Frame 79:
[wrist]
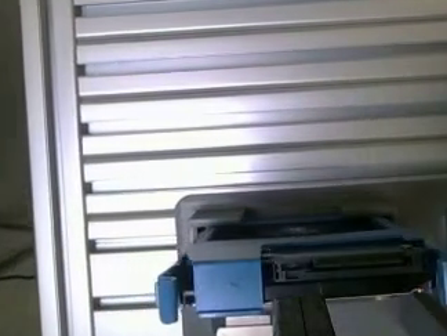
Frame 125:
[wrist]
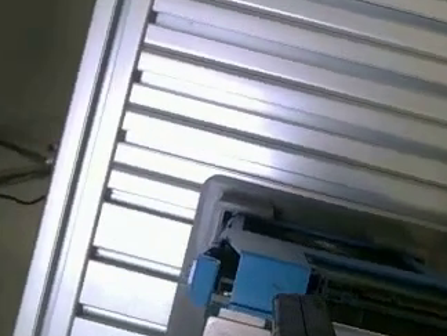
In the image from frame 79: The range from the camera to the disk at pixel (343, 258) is 8 inches.
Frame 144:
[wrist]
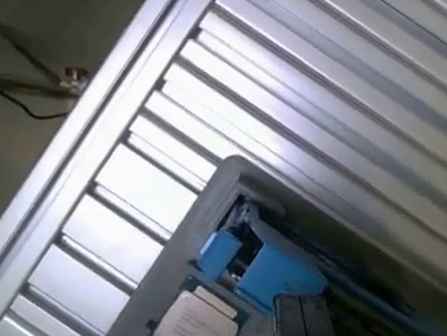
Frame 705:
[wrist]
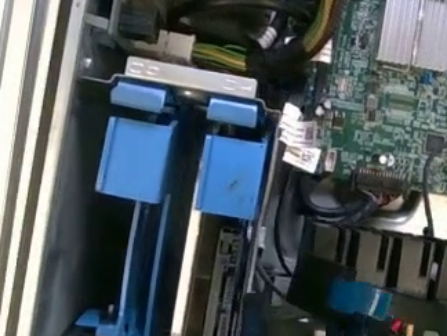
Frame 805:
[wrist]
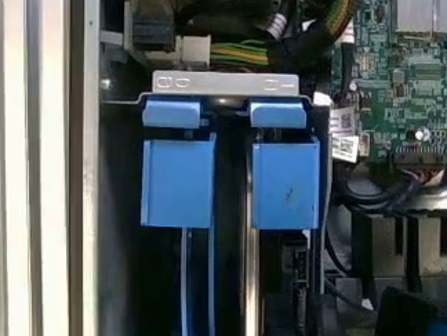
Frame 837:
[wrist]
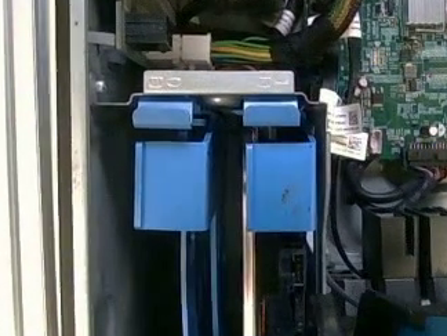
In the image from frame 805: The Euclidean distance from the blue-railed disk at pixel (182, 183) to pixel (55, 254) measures 8 inches.
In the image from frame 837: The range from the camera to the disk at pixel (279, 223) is 6 inches.
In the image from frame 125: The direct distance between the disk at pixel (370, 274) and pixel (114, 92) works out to 8 inches.
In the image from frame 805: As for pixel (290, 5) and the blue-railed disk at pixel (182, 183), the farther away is pixel (290, 5).
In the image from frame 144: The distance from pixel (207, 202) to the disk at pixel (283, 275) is 6 inches.
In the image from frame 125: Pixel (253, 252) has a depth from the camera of 8 inches.
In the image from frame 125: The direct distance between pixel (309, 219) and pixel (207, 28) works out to 6 inches.
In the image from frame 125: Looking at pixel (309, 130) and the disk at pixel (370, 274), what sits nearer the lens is the disk at pixel (370, 274).
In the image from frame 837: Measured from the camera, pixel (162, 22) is 7 inches away.
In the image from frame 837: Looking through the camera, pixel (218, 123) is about 7 inches away.
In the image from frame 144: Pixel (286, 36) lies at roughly 13 inches from the camera.
